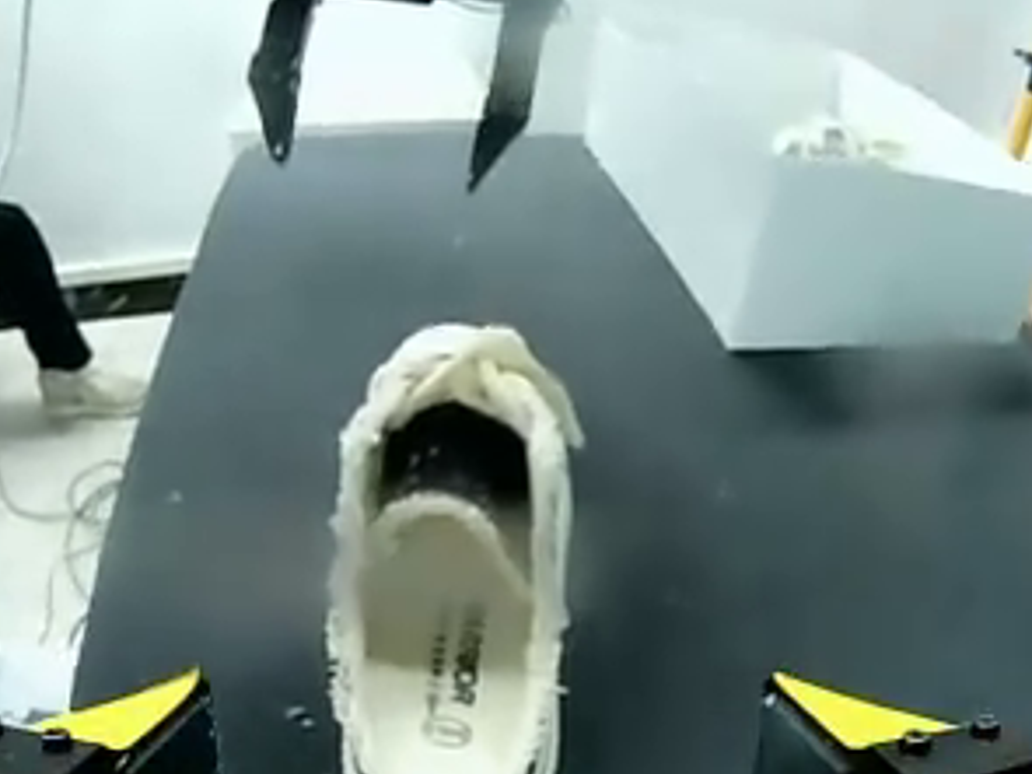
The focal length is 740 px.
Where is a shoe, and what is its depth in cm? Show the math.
Position in the image: (449, 586)
Edges: (326, 584), (563, 601)
Size in pixels = sqrt((563 - 326)**2 + (601 - 584)**2) = 238 px
True size ~ 8.1 cm
Depth = focal length * true size / size in pixels = 740 * 8.1 / 238 = 25.2 cm
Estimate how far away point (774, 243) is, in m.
0.422
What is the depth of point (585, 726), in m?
0.279
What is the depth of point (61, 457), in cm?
139.8
